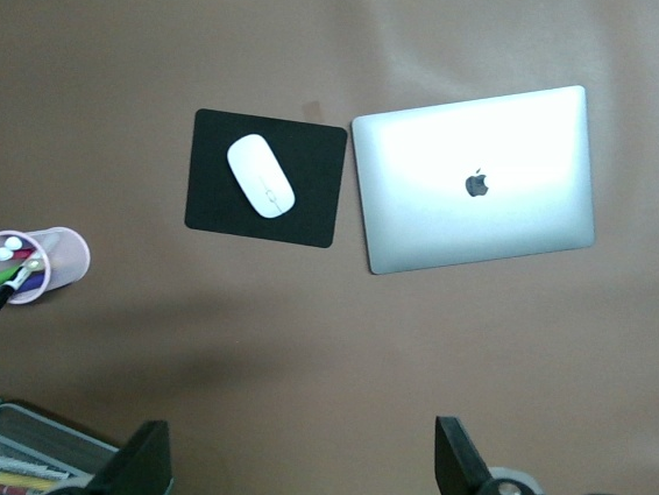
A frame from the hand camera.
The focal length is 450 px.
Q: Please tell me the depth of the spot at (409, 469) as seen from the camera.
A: 655 millimeters
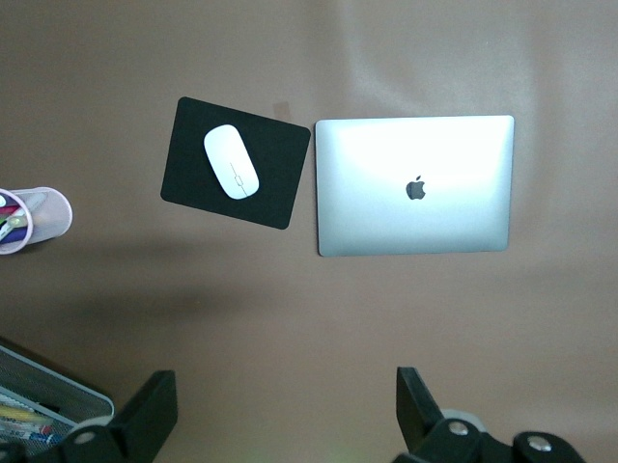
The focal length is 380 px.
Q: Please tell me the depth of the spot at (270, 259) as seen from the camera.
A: 605 millimeters
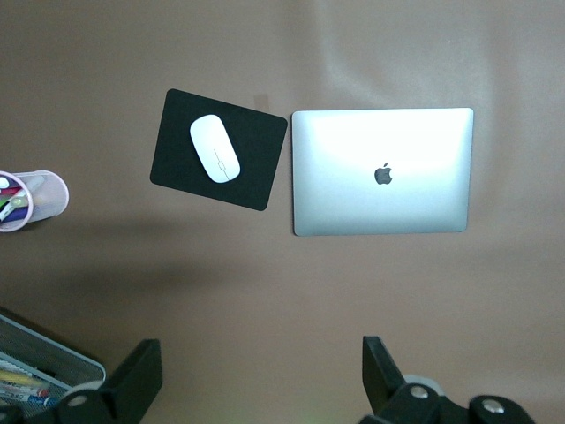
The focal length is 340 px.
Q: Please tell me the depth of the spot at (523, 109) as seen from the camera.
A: 570 millimeters
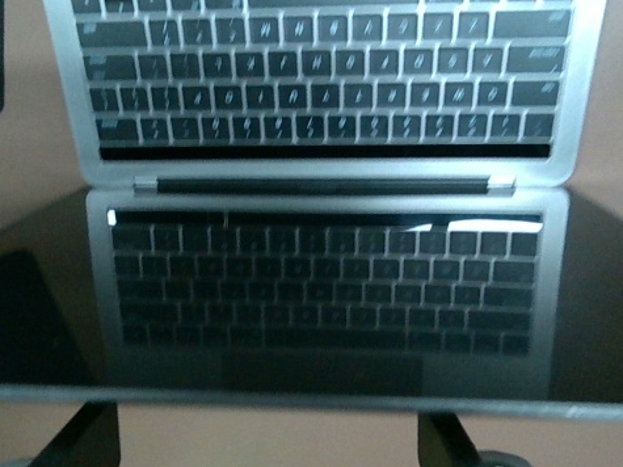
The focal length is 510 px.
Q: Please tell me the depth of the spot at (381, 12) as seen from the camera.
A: 267 millimeters
